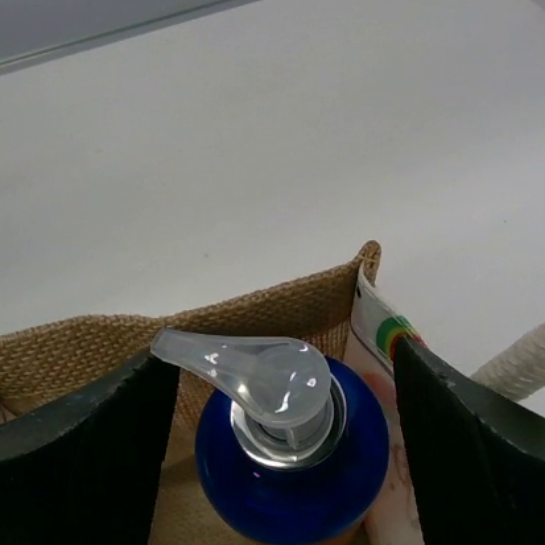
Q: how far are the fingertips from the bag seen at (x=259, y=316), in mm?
I'd put it at 15 mm.
